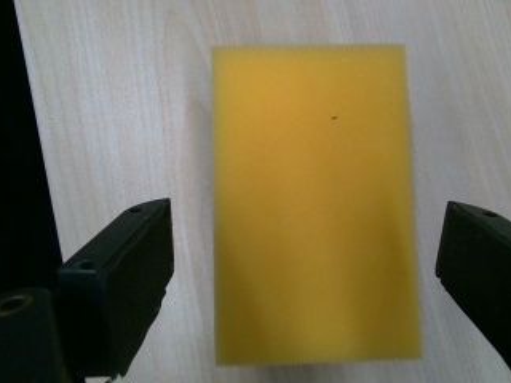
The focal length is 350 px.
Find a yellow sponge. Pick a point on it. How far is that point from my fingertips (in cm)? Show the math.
Where the fingertips would meet: at (298, 211), depth ≈ 11.2 cm
Yellow sponge: at (316, 272), depth ≈ 11.6 cm
Forward = object depth - fingertip depth = 11.6 - 11.2 = 0.4 cm
Right of the fingertips ≈ 0.7 cm
Down from the fingertips ≈ 2.1 cm
Distance = √(forward² + right² + down²) = √(0.4² + 0.7² + 2.1²) = 2.2 cm
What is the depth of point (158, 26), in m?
0.158
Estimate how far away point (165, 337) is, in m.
0.149
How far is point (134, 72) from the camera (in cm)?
15.6
